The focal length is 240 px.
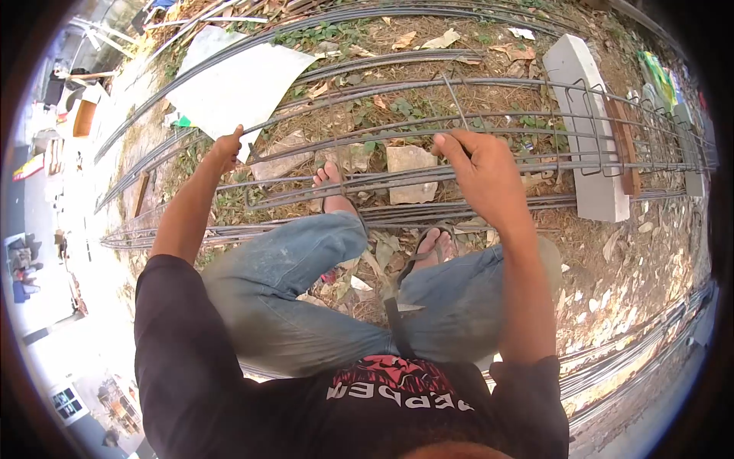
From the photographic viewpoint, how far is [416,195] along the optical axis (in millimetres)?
646

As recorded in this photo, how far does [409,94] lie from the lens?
61.5 centimetres

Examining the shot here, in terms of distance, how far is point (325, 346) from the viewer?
1.146 ft

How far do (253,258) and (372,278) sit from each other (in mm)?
467

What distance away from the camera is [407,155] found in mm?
616

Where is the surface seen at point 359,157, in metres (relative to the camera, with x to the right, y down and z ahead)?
(-0.018, -0.189, 0.636)

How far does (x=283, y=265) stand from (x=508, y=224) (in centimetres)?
31.4

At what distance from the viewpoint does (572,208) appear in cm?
58.3

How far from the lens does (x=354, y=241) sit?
57.4cm

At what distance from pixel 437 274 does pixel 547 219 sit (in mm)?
460

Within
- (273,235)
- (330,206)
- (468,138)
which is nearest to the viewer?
(468,138)

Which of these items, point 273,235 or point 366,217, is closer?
point 273,235

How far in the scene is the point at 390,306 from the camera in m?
0.432

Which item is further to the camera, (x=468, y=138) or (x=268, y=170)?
(x=268, y=170)

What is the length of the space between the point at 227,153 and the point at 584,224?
3.599 ft

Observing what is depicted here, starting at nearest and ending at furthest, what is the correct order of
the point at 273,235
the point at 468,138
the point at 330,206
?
the point at 468,138 < the point at 273,235 < the point at 330,206

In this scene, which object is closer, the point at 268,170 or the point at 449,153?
the point at 449,153

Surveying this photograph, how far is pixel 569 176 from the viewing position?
1.893 feet

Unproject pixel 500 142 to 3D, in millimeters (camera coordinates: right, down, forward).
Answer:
(149, -92, 218)

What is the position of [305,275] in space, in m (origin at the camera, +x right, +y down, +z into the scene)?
(-0.104, 0.085, 0.388)

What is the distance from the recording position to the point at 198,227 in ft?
0.914

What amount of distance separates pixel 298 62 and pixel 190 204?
623mm

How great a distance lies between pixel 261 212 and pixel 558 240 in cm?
101.4
